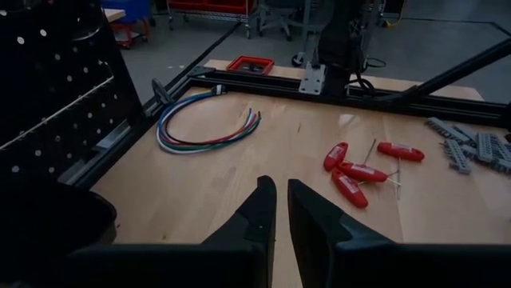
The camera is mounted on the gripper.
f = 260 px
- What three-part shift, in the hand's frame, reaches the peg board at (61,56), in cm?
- 28.9 centimetres left; 5.1 centimetres up; 28.5 centimetres forward.
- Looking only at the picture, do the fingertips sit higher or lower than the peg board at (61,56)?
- Lower.
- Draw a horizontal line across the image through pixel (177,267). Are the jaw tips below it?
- No.
